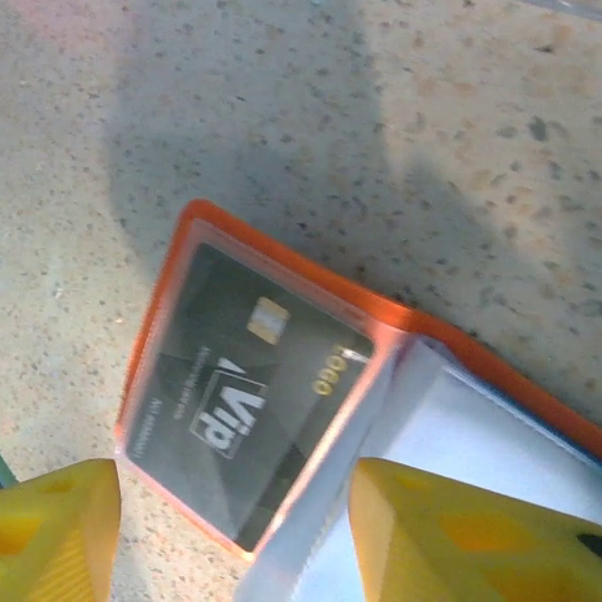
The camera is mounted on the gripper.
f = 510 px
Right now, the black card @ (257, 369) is 49 mm from the gripper tips.
